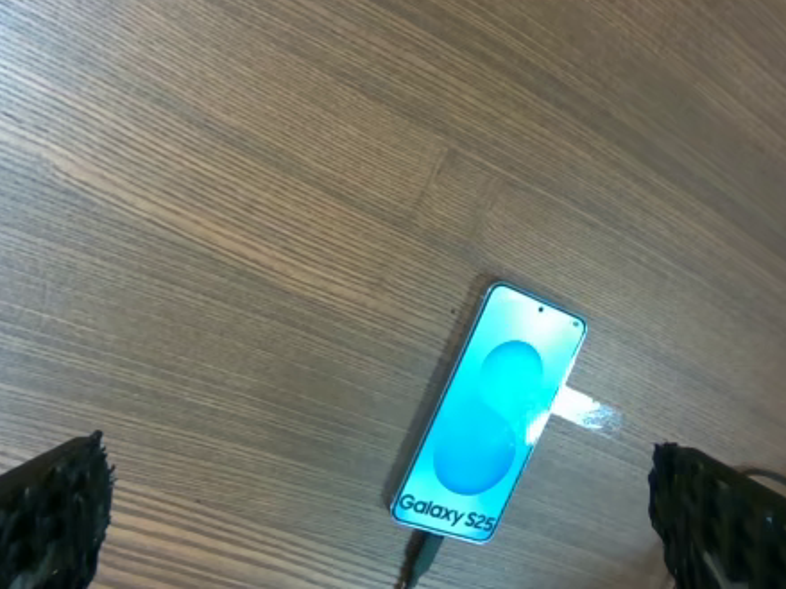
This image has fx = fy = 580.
Q1. Left of the end effector or right of it, where's the phone @ (493, 412)?
A1. right

Q2. would 100mm of forward travel leave the gripper short of the phone @ (493, 412)
A2. yes

